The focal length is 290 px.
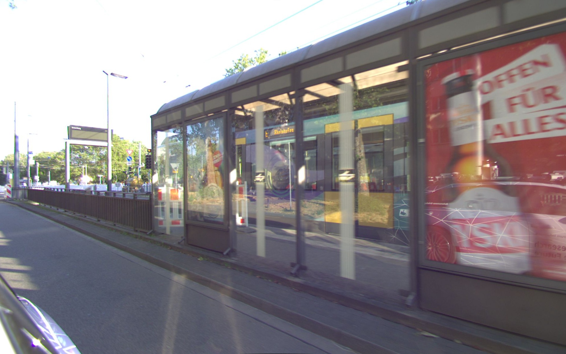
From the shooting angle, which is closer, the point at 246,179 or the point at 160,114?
the point at 246,179

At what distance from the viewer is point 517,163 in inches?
87.1

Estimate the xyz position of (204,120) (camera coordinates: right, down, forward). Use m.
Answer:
(-1.27, -0.93, 5.07)

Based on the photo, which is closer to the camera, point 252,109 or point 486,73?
point 486,73

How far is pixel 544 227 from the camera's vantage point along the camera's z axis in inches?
82.4

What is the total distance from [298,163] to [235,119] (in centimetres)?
152

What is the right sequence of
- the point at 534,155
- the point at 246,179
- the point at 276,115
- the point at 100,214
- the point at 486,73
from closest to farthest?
the point at 534,155 → the point at 486,73 → the point at 246,179 → the point at 276,115 → the point at 100,214

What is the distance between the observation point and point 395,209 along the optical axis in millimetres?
5418

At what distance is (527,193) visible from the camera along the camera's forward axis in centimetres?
216

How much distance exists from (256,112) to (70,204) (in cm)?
999

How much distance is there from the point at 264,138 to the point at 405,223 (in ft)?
10.1

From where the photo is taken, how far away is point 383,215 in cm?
556

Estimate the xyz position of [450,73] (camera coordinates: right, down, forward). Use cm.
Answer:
(148, -85, 253)

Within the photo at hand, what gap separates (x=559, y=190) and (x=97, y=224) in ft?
31.9

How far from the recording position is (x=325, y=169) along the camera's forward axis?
3241 mm

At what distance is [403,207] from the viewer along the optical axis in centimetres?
531

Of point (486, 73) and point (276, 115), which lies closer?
point (486, 73)

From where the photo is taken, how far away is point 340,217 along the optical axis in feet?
20.0

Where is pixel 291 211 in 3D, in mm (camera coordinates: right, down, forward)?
(303, 834, 7144)

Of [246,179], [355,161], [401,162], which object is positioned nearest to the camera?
[355,161]

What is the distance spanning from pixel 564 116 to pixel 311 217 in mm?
5003

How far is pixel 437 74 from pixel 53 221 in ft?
41.0

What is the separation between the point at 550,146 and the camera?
209 centimetres
